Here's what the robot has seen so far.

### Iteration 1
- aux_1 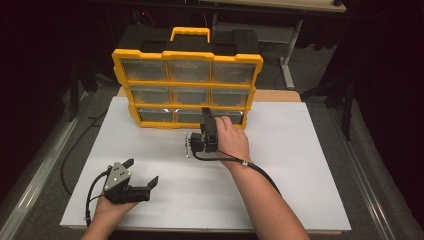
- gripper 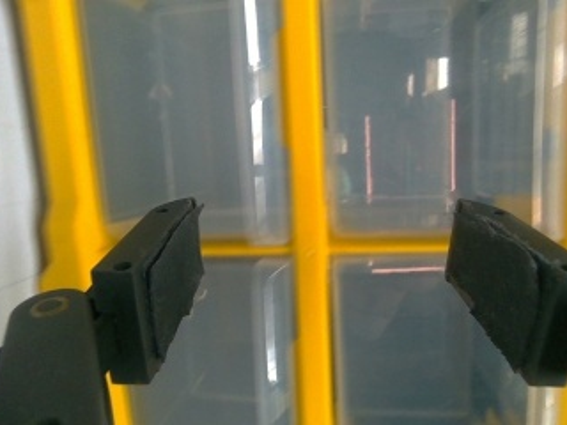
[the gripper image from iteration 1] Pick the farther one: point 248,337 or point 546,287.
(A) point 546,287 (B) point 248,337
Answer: B

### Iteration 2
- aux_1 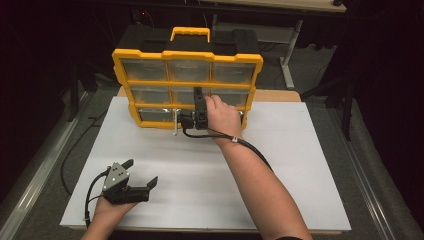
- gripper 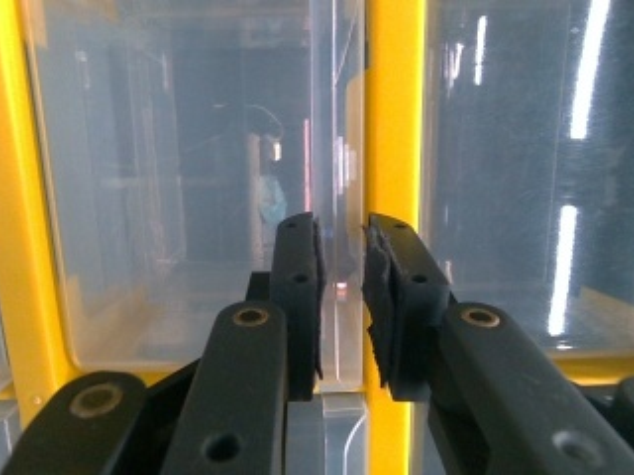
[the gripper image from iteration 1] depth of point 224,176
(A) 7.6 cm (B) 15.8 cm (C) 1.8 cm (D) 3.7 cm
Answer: B
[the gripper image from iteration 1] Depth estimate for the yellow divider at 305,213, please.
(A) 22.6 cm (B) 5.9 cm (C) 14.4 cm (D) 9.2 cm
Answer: C
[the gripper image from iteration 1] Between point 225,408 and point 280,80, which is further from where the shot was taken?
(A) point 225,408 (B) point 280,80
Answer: A
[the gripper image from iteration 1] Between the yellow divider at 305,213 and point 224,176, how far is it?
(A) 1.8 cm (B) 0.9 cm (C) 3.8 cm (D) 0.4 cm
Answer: C
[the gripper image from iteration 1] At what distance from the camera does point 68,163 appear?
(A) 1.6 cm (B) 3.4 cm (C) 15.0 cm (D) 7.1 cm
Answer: C
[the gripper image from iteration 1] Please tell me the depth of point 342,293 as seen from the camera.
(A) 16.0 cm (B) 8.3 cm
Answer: A
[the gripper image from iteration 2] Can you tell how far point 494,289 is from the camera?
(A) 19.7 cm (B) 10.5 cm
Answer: A
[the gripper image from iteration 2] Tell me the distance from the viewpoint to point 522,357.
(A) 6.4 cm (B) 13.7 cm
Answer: A
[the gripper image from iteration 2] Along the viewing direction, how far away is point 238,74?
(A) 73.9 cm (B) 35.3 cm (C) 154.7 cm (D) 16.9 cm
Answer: D
